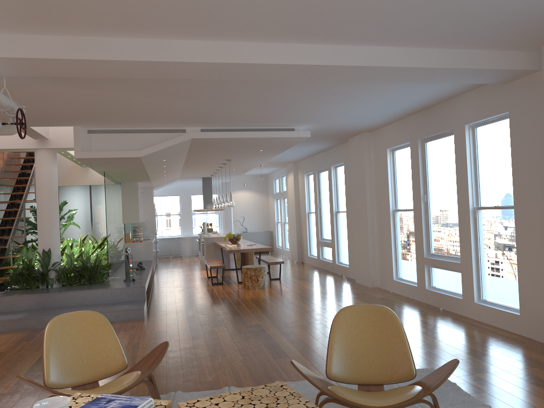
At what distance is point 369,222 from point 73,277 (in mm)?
4986

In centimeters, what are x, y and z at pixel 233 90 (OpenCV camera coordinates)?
(-41, -120, 498)

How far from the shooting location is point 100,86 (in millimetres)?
4605

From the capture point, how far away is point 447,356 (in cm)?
432

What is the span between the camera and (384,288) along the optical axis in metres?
7.97

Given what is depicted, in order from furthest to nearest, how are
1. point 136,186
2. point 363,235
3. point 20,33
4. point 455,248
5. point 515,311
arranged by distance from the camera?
point 136,186, point 363,235, point 455,248, point 515,311, point 20,33

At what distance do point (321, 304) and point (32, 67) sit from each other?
16.1ft

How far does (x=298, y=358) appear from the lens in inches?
176

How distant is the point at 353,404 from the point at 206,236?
10366 mm

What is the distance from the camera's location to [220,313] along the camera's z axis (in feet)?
21.8

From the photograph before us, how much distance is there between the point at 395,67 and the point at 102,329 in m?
3.23

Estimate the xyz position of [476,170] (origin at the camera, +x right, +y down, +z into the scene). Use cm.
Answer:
(245, -40, 563)

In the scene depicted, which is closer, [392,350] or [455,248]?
[392,350]

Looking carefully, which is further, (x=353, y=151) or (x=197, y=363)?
(x=353, y=151)

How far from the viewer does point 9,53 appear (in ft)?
11.4

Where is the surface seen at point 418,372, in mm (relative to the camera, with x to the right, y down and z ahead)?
(1222, 1408, 3933)

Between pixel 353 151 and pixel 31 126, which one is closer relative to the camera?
pixel 31 126

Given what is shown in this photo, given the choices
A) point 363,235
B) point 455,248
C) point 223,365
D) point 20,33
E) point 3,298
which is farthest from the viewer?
point 363,235

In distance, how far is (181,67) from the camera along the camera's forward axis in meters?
3.88

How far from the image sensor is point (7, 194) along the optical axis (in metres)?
9.27

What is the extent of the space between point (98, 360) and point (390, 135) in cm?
568

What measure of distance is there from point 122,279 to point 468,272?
5476 mm

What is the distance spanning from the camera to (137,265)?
367 inches
